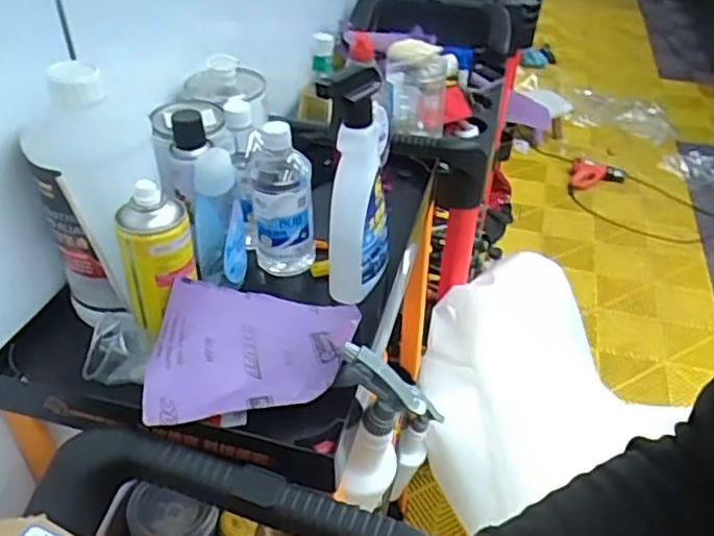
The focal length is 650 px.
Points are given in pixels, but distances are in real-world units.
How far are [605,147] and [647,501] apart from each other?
8.088ft

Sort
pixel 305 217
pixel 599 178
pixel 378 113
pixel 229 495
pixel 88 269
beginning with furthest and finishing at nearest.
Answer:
pixel 599 178 → pixel 378 113 → pixel 305 217 → pixel 88 269 → pixel 229 495

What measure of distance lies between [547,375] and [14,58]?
1.193 metres

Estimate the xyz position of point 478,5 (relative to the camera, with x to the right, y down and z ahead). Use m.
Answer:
(0.237, -0.509, 1.259)

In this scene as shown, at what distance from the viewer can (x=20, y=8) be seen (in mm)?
594

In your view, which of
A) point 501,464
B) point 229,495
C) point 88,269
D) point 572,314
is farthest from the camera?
point 572,314

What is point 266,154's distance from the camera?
0.691 m

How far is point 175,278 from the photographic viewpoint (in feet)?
1.925

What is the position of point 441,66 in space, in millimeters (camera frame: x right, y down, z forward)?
(163, -390, 1255)

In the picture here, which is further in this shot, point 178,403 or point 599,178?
point 599,178

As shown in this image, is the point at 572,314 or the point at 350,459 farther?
the point at 572,314

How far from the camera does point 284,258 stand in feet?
2.423

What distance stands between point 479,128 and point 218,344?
31.81 inches

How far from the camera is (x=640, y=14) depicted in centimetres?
236.9

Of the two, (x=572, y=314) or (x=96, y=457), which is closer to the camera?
(x=96, y=457)

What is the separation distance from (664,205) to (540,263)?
1342 mm

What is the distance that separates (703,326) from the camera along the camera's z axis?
2073 millimetres

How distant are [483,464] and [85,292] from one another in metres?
0.814

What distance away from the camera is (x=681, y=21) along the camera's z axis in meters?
2.418

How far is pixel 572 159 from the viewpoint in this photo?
8.358ft

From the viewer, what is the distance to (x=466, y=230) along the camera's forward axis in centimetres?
145.6

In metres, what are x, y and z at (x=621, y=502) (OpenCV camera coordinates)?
(0.141, 0.124, 0.344)

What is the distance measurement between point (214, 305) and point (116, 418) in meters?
0.134
